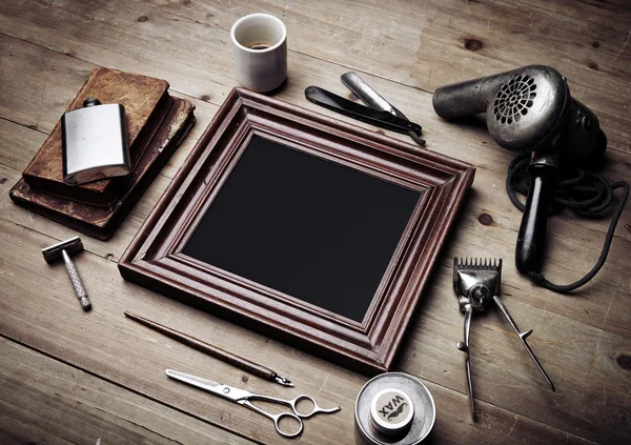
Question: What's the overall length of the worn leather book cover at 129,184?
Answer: Approximately 18.4 centimetres.

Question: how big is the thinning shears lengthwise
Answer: It measures roughly 17.7 centimetres.

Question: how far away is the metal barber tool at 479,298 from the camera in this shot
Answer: Looks like 108.8 centimetres.

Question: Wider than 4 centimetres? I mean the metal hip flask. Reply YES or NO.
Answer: YES

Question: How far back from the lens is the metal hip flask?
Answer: Roughly 111.4 centimetres from the viewpoint.

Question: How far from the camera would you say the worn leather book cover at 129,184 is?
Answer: About 115.1 centimetres.

